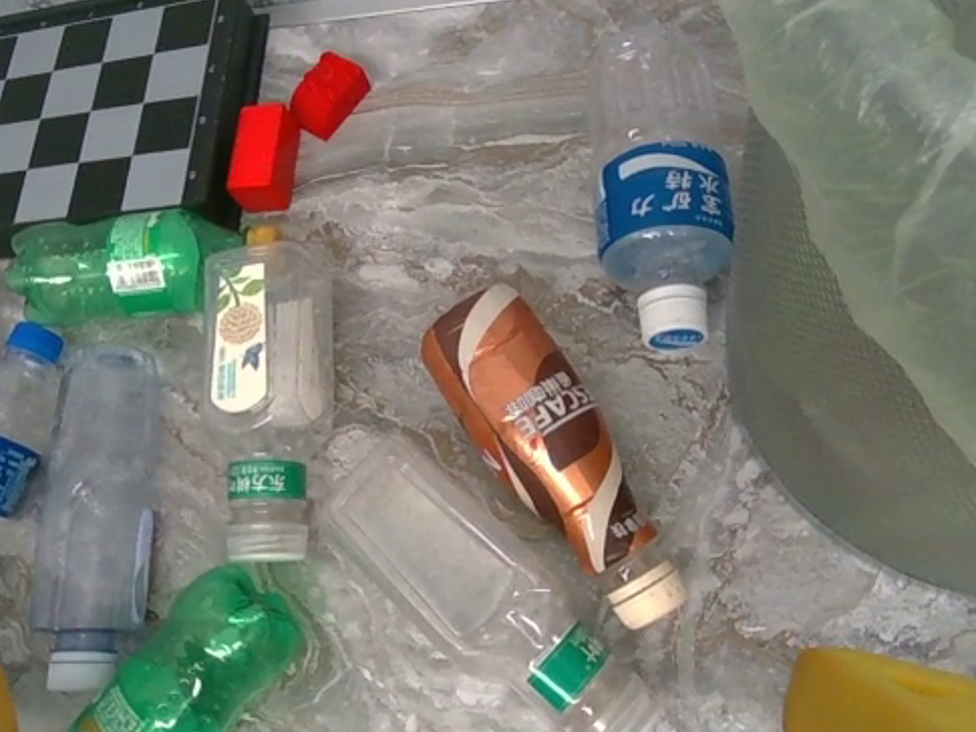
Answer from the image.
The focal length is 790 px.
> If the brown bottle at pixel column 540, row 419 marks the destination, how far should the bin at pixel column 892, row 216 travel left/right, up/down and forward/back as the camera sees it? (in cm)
0.7 cm left; 3.6 cm down; 23.2 cm forward
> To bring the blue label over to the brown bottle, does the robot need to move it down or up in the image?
Down
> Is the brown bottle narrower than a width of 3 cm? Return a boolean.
False
